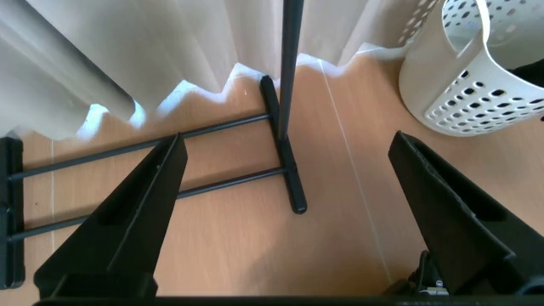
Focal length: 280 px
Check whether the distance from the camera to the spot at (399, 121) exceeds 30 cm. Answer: yes
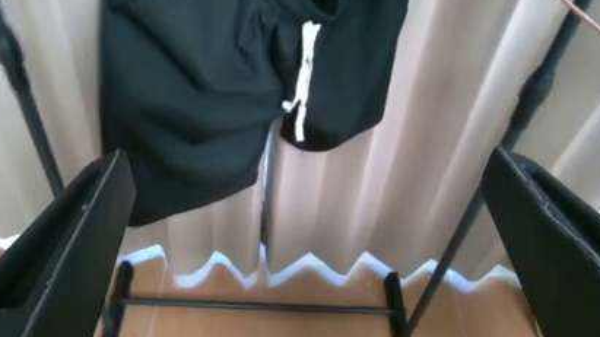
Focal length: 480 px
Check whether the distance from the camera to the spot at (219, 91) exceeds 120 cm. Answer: no
